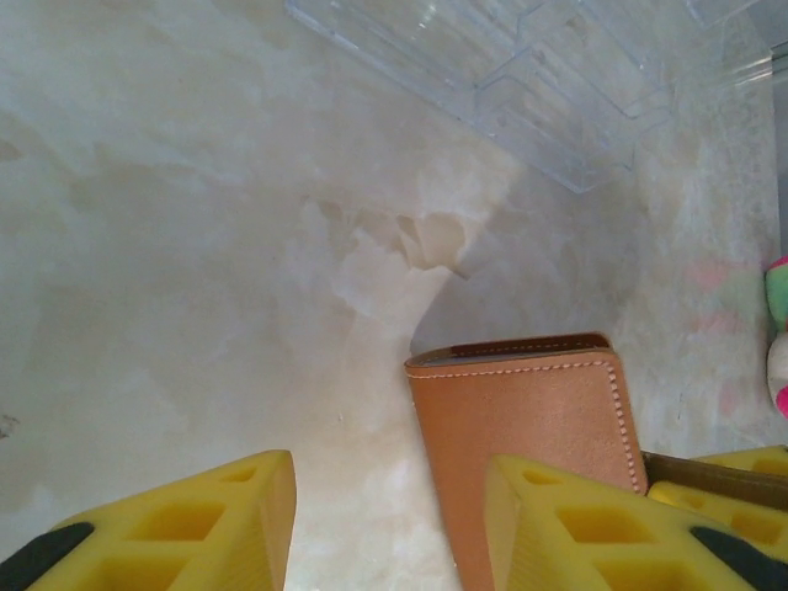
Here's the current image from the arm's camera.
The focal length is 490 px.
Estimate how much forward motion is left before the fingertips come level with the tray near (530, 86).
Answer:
21.8 centimeters
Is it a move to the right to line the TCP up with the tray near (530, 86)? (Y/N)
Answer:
Y
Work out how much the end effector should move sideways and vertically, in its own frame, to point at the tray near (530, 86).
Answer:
right 7.6 centimeters and up 6.1 centimeters
